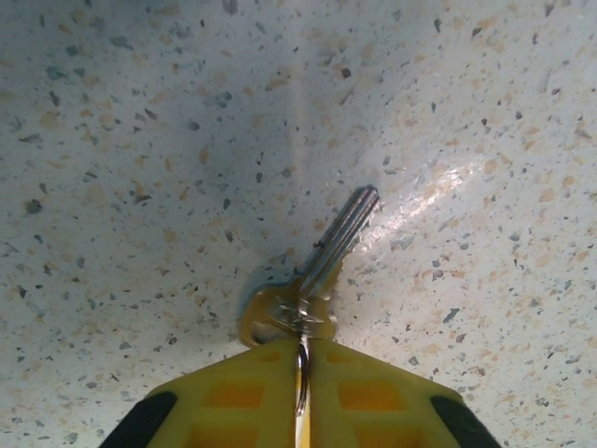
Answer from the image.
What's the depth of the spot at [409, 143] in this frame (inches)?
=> I'd estimate 3.4 inches.
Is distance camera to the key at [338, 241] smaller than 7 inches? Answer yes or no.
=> yes
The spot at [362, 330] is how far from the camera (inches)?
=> It's about 4.0 inches away.
